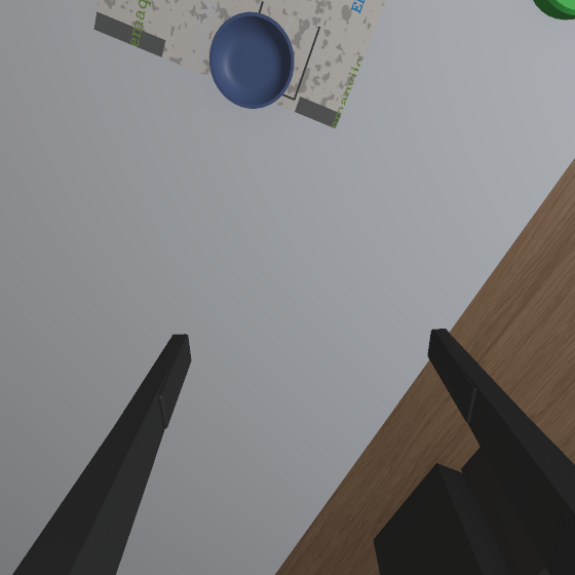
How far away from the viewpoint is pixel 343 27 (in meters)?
0.375

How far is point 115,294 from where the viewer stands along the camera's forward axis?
1.593ft

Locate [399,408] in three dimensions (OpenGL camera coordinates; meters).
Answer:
(0.382, -0.410, -1.388)

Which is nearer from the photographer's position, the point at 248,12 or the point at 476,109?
the point at 248,12

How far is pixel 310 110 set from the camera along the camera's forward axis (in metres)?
0.403

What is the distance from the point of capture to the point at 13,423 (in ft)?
1.852

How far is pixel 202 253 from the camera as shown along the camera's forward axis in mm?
464

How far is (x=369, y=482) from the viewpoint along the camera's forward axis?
152.4cm

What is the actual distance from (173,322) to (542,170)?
445mm

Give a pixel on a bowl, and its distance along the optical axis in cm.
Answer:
[252,60], 38.3 cm

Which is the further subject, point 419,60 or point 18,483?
point 18,483

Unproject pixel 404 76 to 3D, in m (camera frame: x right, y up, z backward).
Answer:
(0.112, 0.203, -0.392)

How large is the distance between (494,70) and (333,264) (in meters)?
0.245

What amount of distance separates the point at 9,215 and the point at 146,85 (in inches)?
8.30

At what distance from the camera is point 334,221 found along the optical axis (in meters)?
0.449

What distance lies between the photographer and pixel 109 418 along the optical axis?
0.560 metres

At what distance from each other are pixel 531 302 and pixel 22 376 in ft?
4.218

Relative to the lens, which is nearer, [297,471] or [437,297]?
[437,297]
